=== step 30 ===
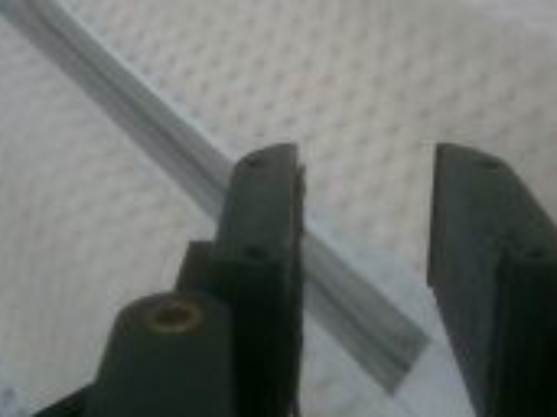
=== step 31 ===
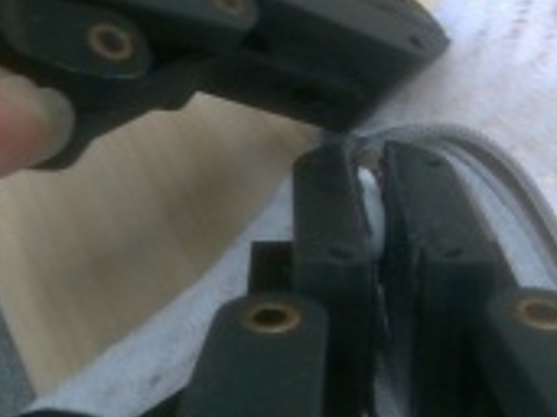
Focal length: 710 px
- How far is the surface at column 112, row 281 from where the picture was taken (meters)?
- 0.159 m
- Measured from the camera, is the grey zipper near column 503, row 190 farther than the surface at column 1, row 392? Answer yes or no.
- no
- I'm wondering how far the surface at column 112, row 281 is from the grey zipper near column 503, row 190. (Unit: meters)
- 0.087 m
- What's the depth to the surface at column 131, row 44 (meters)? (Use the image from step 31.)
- 0.081 m
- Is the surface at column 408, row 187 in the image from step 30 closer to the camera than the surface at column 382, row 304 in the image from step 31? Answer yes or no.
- no
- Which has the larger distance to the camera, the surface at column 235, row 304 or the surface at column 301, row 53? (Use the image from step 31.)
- the surface at column 301, row 53
